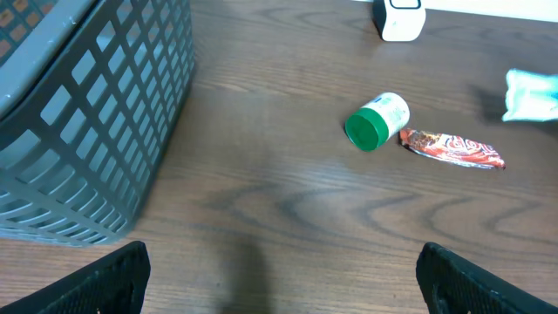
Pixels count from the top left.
distance from camera to the bottle @ (x=380, y=118) = 42.0 cm
the bottle @ (x=380, y=118) width estimate = 6.2 cm
object length the bottle @ (x=380, y=118) = 10.2 cm
